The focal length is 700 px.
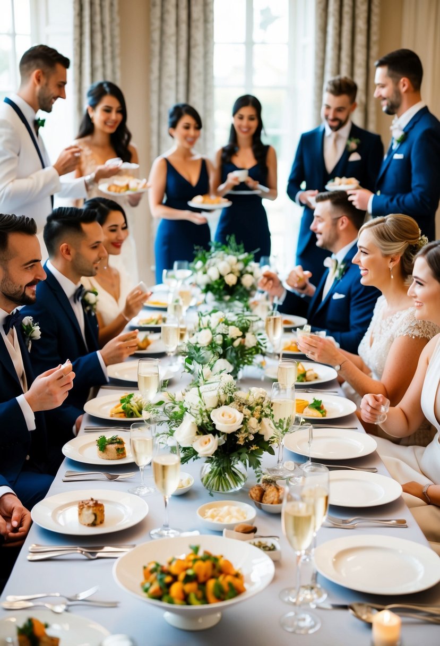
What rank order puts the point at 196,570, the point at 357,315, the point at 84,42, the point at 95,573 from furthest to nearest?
the point at 84,42
the point at 357,315
the point at 95,573
the point at 196,570

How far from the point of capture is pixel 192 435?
1.60 meters

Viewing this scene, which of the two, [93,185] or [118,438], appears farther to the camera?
[93,185]

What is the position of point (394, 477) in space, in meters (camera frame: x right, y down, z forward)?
(0.55, 0.49, 2.20)

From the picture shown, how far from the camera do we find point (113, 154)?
16.7 feet

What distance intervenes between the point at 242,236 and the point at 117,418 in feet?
12.1

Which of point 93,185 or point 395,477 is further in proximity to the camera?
point 93,185

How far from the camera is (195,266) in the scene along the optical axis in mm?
3539

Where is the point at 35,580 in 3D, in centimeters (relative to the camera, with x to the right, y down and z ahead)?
(-34, 48, 131)

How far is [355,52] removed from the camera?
20.5 ft

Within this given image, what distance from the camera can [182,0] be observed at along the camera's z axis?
623cm

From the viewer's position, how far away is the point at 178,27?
629cm

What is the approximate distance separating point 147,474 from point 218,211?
5.12 m

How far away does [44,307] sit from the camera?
2764 millimetres

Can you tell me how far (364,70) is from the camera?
6250mm

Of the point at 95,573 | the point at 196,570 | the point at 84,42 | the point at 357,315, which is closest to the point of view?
the point at 196,570

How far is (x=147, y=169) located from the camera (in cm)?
663

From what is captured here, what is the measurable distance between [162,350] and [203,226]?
269cm

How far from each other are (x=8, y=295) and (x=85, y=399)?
2.28 ft

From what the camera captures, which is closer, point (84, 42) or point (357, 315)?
point (357, 315)

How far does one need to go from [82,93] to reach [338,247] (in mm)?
3452

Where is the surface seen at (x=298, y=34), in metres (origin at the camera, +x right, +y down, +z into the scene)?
(0.75, -2.79, 6.79)

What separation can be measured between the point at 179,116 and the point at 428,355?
354 cm
